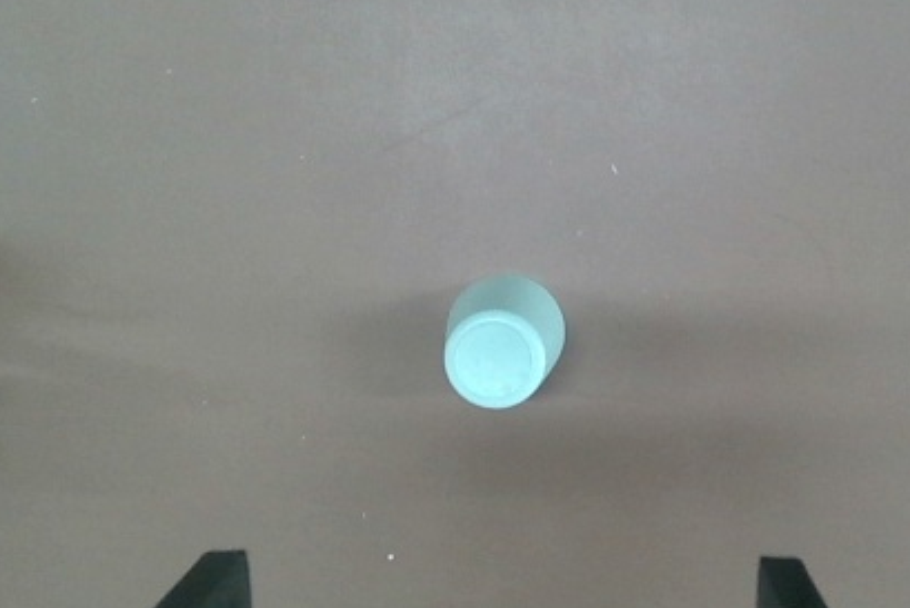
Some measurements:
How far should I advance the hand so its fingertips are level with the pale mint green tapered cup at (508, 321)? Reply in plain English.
Roughly 31.0 centimeters.
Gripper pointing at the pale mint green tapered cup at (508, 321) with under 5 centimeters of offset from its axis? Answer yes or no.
yes
